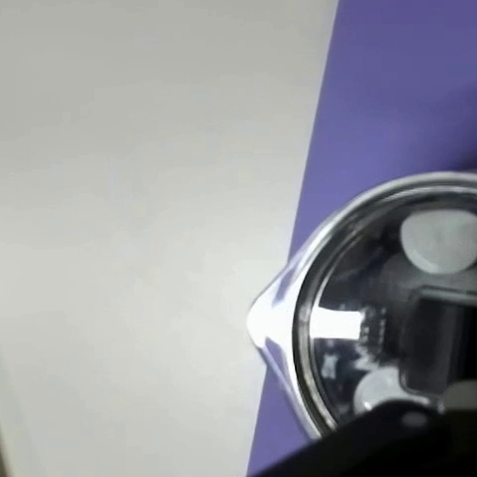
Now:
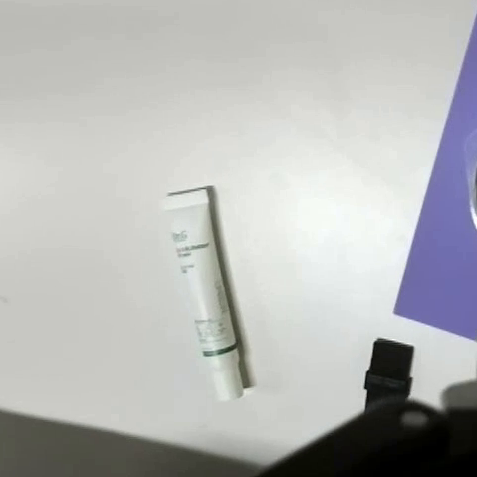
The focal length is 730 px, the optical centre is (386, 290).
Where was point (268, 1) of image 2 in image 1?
[29, 71]
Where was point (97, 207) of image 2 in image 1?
out of view
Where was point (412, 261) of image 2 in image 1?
[260, 438]
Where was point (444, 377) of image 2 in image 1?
out of view
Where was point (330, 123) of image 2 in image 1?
[128, 241]
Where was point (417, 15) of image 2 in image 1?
[238, 80]
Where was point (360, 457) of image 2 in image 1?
on the gripper
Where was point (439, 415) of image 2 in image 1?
on the gripper
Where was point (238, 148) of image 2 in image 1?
[4, 281]
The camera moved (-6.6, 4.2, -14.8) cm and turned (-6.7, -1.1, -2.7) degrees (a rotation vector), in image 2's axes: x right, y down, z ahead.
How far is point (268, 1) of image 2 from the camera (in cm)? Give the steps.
In image 1: (29, 71)
Lens distortion: small
Corrected for the turn = (29, 71) rotated by (6.7, 1.1, 2.7) degrees = (44, -41)
Disparity in x = 44 - 268 = -224 px
Pixels from centre = 44 - 386 = -342 px
Depth = (focal length * move right - pixels from centre * move ahead) / disparity = (730 * (-6.6) - (-342) * (-14.8)) / (-224) = (-4818 - 5061.6) / (-224) = -9879.6 / (-224) = 44.1 cm
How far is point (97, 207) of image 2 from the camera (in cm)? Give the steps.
In image 1: out of view, so can't triangulate
Depth ≈ 50.5 cm
